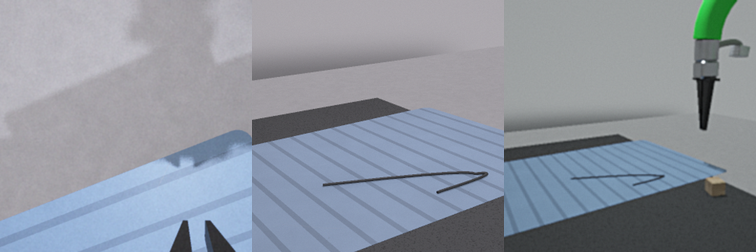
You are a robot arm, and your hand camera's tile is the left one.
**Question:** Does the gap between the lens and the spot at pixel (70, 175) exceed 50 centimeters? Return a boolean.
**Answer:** True

